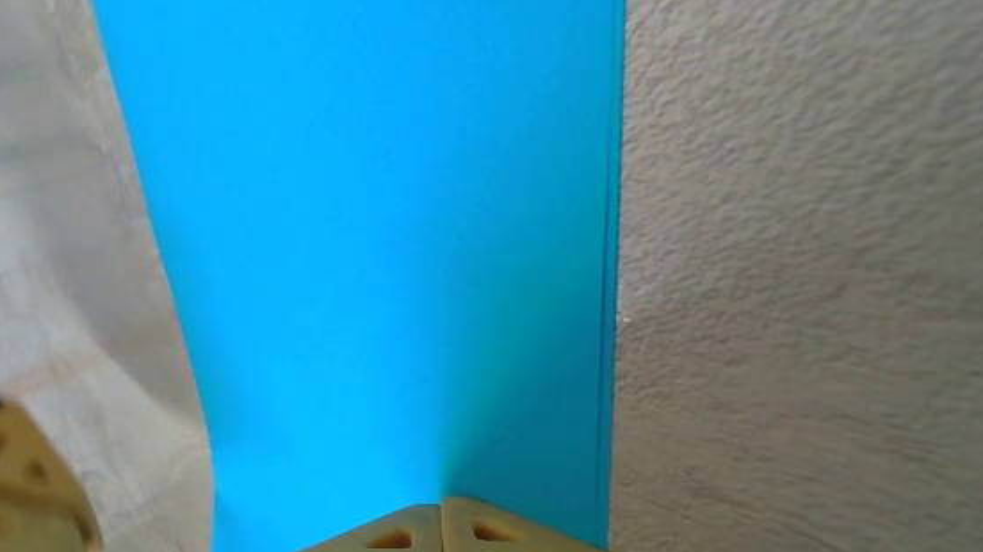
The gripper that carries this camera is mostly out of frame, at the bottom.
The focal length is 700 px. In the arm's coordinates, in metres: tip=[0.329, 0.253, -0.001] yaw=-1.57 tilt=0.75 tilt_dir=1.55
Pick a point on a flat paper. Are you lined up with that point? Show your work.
Flat paper: at (381, 177)
Spot straight below the gripper: (455, 530)
Gap right in the picture ~ -0.011 m
Gap up in the picture ~ 0.047 m
Picture right, in the arm's axes = (cos(yaw), sin(yaw)) = (cos(-1.57), sin(-1.57)) = (0.001, -1.000)
Picture up, in the arm's axes = (-sin(yaw), cos(yaw)) = (1.000, 0.001)
Move = gap right * picture right + gap up * picture up = -0.011 * (0.001, -1.000) + 0.047 * (1.000, 0.001) = (0.047, 0.011) m
Target = tip + move = (0.329, 0.253) + (0.047, 0.011) = (0.376, 0.264) m
Length of the move = sqrt(0.047**2 + 0.011**2) = 0.048 m
Lined up (within 0.02 m)? 0.048 >= 0.02, so no
